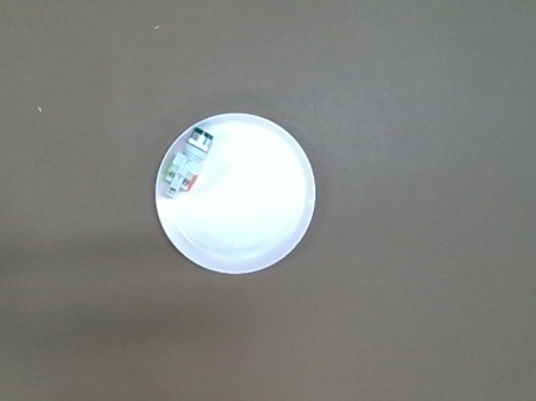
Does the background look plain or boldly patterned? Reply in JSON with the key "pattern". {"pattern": "plain"}
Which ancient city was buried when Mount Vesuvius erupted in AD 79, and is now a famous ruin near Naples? That was Pompeii, though nearby Herculaneum was buried as well.
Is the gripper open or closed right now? I can't tell, because no part of the gripper is visible in the photo.
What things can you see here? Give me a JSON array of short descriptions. ["round white plate or shallow dish", "small blocky white object with green and orange-red parts", "brownish-grey surface"]
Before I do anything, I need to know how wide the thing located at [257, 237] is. ~18.7 centimetres
